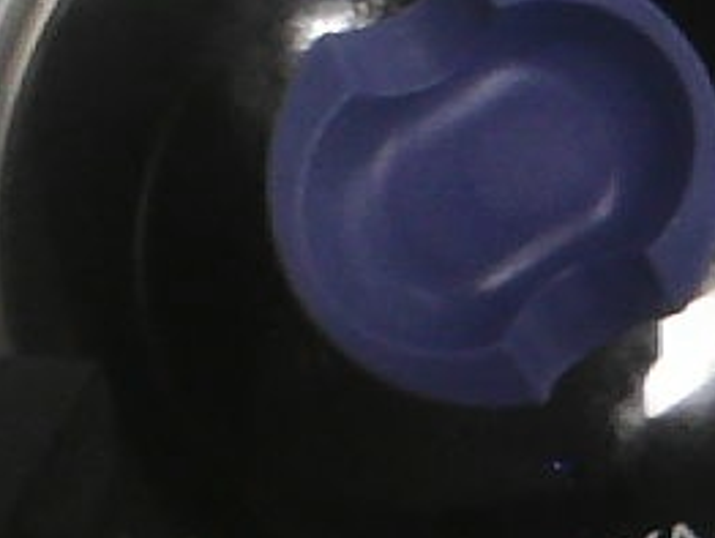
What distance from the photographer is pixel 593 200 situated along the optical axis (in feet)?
0.587

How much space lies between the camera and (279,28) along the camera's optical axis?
0.224 meters

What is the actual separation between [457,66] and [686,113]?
32 mm

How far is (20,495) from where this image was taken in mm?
93

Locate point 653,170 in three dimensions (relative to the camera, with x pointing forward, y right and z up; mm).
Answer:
(179, 40, 13)

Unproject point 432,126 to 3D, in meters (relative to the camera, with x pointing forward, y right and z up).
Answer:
(0.181, 0.010, 0.019)

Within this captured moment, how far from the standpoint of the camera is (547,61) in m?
0.182

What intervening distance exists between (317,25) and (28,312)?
65 mm

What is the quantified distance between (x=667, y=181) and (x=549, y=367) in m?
0.030

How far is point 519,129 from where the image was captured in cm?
18.1

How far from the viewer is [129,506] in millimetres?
230

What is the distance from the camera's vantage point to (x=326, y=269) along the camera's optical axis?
0.176 m

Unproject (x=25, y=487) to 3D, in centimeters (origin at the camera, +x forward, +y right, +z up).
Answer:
(9.4, -2.1, -1.4)

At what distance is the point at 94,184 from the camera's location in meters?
0.230

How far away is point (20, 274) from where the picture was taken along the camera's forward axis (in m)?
0.230
